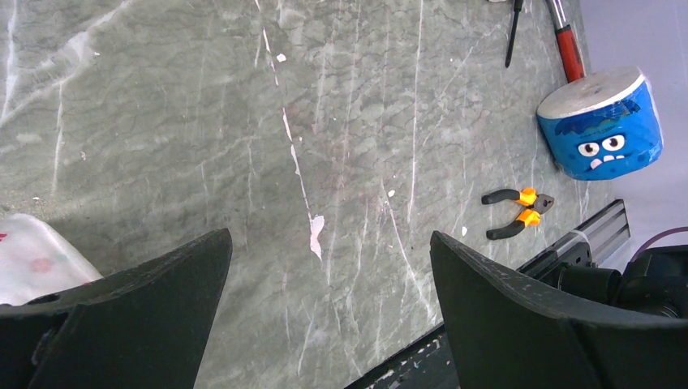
- Compared with the pink-dotted roll at (32, 259), is the blue roll at (604, 130) farther from the camera? Yes or no?
- yes
- distance from camera to pixel (118, 265)? A rough figure will do.
- 192 mm
- Please estimate how far pixel (53, 308) lies from the blue roll at (604, 130). A rough figure will do.
- 501 mm
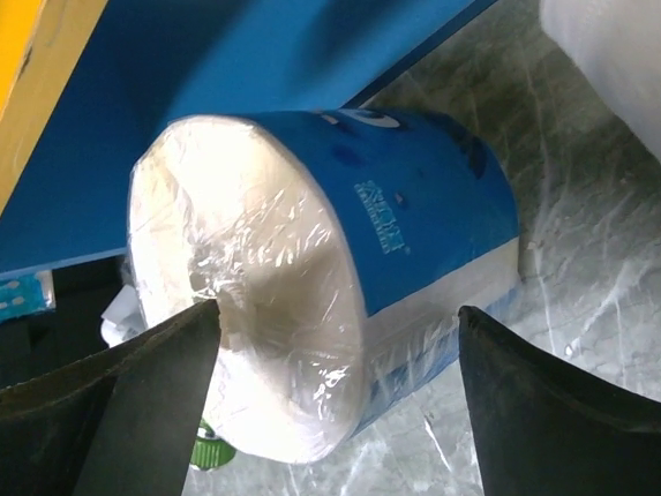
- Compared with pixel (95, 408), is pixel (578, 325) farther from the camera? Yes or no?
- yes
- distance from camera to pixel (527, 62)? A rough figure will do.
- 177 mm
- Please estimate how far pixel (95, 408) lies from pixel (578, 325). A rough figure will do.
- 165 mm
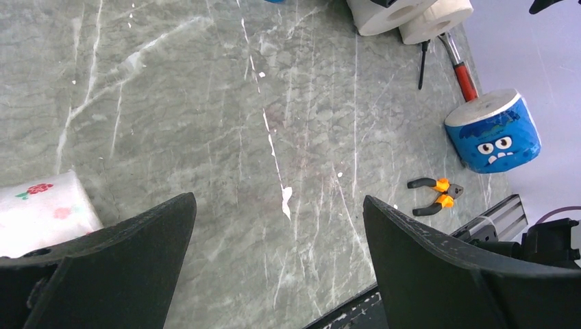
- Compared with pixel (133, 240), is pixel (32, 20) farther from the camera? Yes or no?
- yes
- distance from camera to the table at (205, 103)? A rough figure will do.
- 268 mm
- Please estimate how far pixel (140, 210) lies from the table at (205, 103). A rough figure will do.
- 108 mm
